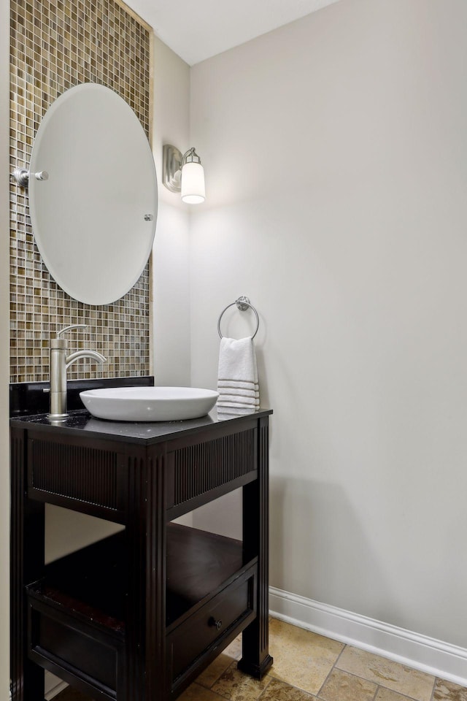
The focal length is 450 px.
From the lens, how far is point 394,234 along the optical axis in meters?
1.62

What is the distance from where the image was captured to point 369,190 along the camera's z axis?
1.67 meters

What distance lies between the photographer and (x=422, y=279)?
157 cm

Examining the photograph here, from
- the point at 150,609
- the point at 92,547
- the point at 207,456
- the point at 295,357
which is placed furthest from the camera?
the point at 295,357

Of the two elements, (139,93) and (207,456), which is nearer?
(207,456)

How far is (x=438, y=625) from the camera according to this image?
1.53 m

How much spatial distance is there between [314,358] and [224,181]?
90 centimetres

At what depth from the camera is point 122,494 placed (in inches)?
43.2

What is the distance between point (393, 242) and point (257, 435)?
85 cm

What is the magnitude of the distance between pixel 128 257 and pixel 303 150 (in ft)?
2.72

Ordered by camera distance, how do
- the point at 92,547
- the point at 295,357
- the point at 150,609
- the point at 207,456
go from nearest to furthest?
the point at 150,609
the point at 207,456
the point at 92,547
the point at 295,357

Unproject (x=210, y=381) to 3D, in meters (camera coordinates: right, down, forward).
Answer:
(-0.11, 0.14, 2.08)

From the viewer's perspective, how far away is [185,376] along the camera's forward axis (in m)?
2.11

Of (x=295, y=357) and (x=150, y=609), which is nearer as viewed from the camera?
(x=150, y=609)

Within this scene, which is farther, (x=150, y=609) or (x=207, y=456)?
(x=207, y=456)

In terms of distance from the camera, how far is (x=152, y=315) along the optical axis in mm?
1917

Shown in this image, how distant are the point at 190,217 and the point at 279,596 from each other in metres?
1.72

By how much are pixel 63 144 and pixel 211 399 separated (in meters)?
0.98

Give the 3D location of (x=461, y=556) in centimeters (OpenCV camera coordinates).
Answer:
(76, 69, 150)

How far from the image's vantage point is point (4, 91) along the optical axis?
0.37 m

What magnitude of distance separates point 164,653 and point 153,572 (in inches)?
8.7

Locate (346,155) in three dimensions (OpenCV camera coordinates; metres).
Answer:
(0.43, -0.75, 1.72)

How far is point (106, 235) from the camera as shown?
1.68 meters
